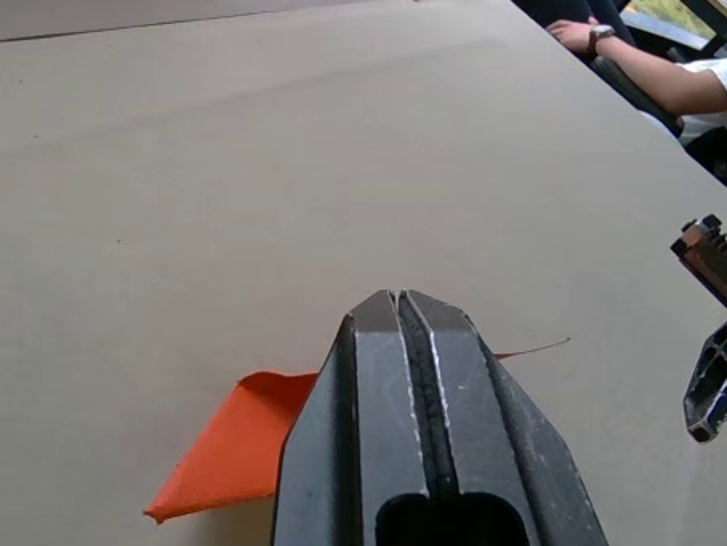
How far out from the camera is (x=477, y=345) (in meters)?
0.075

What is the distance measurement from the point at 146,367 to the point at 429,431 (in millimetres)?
166

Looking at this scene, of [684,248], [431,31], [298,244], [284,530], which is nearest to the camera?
[284,530]

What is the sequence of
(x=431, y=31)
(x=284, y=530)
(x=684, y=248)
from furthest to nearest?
1. (x=431, y=31)
2. (x=684, y=248)
3. (x=284, y=530)

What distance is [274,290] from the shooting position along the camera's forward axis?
10.32 inches

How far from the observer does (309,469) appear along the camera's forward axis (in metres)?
0.062

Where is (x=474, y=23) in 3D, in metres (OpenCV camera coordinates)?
(0.109, -0.244, 0.618)

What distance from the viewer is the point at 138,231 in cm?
24.9

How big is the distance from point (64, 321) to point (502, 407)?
181mm

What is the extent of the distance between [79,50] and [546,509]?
311mm

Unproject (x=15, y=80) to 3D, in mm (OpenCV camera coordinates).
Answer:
(-149, -82, 264)

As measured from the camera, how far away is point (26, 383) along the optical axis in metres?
0.188

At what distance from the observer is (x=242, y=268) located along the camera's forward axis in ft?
0.860

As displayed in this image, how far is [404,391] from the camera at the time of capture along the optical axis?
2.68 inches

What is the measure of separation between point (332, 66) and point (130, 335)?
0.864ft

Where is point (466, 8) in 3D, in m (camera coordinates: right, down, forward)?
(0.104, -0.267, 0.637)

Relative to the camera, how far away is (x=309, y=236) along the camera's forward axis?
0.295 meters

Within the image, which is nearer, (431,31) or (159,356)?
(159,356)

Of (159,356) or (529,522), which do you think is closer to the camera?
(529,522)

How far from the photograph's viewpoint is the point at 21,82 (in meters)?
0.265

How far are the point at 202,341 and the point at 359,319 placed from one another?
16.1 centimetres

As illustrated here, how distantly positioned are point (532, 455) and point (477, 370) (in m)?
0.011
